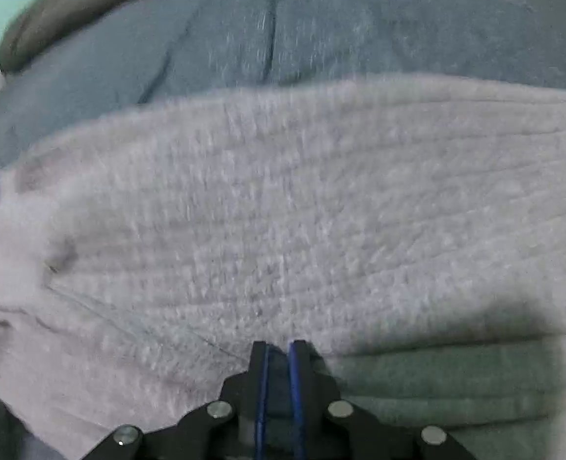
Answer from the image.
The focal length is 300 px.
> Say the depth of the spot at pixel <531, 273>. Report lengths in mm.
92 mm
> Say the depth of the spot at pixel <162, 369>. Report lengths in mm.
104 mm
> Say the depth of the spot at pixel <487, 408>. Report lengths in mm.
79 mm
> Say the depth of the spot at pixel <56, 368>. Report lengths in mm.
109 mm
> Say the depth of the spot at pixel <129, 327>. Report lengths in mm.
112 mm
